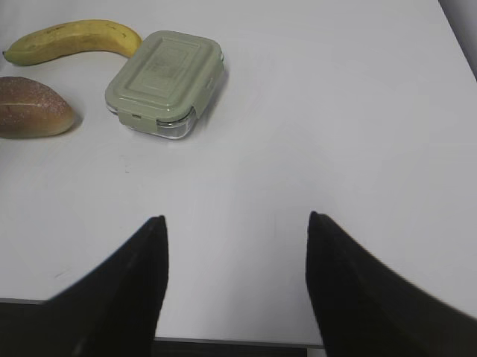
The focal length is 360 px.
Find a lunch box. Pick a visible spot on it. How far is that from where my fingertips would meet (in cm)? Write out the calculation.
Where the fingertips would meet: at (236, 241), depth ≈ 12.1 cm
Lunch box: at (165, 82), depth ≈ 40.4 cm
Forward = object depth - fingertip depth = 40.4 - 12.1 = 28.3 cm
Right of the fingertips ≈ -8.1 cm
Down from the fingertips ≈ -11.6 cm
Distance = √(forward² + right² + down²) = √(28.3² + (-8.1)² + (-11.6)²) = 31.6 cm
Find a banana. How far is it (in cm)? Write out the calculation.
Pixel: (71, 38)
Edge pixels: (10, 46), (139, 36)
Apparent size = √((139 - 10)² + (46 - 36)²) = 129 px
Physical size ≈ 17.3 cm
Distance from the camera = focal length × physical size / apparent size = 360 × 17.3 / 129 = 48.3 cm
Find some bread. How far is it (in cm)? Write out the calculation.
Pixel: (33, 107)
Edge pixels: (38, 82), (38, 137)
Apparent size = 137 - 82 = 55 px
Physical size ≈ 6.2 cm
Distance from the camera = focal length × physical size / apparent size = 360 × 6.2 / 55 = 40.6 cm
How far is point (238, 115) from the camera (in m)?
0.452
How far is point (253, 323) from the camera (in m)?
0.314
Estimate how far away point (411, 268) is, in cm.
33.9
